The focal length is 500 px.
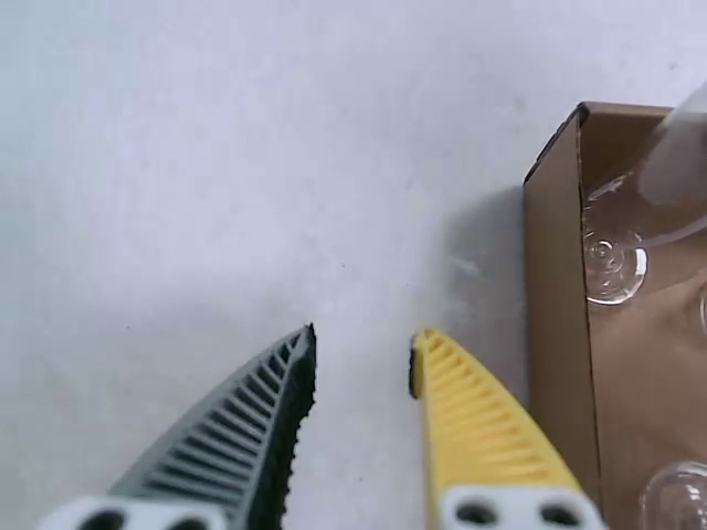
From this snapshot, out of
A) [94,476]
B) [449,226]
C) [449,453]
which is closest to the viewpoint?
[449,453]

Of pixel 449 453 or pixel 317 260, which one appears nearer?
pixel 449 453

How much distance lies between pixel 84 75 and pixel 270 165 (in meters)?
0.090

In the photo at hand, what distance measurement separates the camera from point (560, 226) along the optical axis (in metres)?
0.162

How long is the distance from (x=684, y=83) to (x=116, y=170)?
9.95 inches

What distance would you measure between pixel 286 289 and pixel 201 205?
4.9 centimetres

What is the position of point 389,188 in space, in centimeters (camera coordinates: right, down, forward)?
(1.5, -3.2, 20.4)

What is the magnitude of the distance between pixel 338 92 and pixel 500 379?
0.137m

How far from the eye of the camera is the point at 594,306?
7.44 inches

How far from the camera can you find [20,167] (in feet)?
0.650

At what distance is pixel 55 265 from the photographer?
0.611 ft

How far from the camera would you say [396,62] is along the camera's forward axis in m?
0.226

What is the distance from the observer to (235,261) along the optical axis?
0.624 ft

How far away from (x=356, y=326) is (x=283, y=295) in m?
0.030

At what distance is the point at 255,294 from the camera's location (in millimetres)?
186

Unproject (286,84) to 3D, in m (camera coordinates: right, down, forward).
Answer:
(-0.029, -0.079, 0.218)

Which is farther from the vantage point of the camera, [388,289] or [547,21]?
[547,21]

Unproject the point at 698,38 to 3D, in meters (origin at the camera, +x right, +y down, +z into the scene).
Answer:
(0.167, -0.111, 0.241)

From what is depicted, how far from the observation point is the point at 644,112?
0.154m

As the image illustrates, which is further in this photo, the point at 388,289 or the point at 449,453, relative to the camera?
the point at 388,289

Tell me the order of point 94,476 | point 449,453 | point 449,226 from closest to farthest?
point 449,453 → point 94,476 → point 449,226

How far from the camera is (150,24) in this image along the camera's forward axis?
0.224 metres

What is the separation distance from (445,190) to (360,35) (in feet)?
0.283
